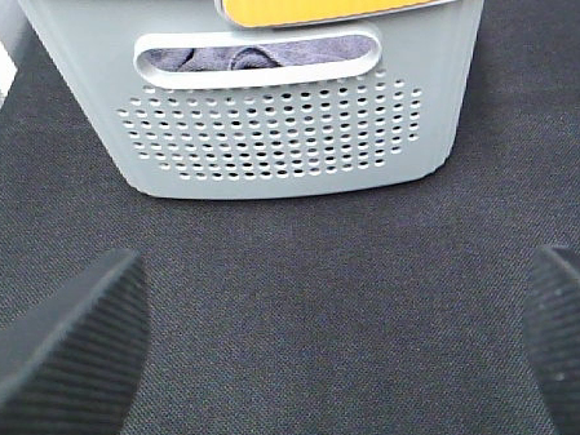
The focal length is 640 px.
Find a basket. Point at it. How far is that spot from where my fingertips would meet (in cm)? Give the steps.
Where the fingertips would meet: at (334, 294), depth ~ 12.1 cm
Basket: at (370, 121), depth ~ 36.3 cm
Forward = object depth - fingertip depth = 36.3 - 12.1 = 24.2 cm
Right of the fingertips ~ 2.0 cm
Down from the fingertips ~ -3.4 cm
Straight-line distance = sqrt(forward**2 + right**2 + down**2) = sqrt(24.2**2 + 2.0**2 + (-3.4)**2) = 24.5 cm
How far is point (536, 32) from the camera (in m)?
0.52
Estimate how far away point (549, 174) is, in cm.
43.2
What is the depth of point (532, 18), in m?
0.53
